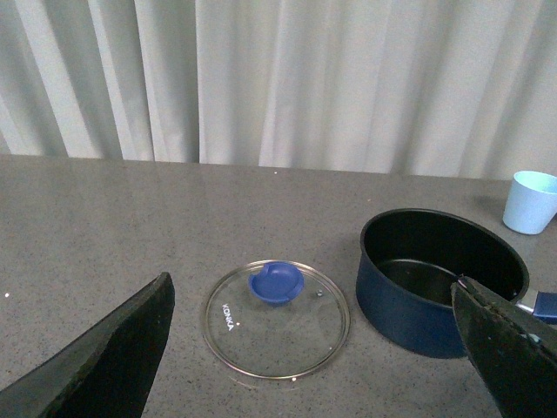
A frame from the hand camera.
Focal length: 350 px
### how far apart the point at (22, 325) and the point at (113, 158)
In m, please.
Somewhere around 0.480 m.

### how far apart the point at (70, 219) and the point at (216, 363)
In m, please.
Somewhere around 0.391 m.

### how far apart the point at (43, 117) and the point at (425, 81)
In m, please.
Somewhere around 0.801 m.

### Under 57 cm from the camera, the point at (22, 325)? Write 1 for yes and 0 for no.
1

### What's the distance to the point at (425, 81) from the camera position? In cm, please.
It's roughly 65.5 cm from the lens.

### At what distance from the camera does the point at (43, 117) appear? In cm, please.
Its depth is about 75.4 cm.

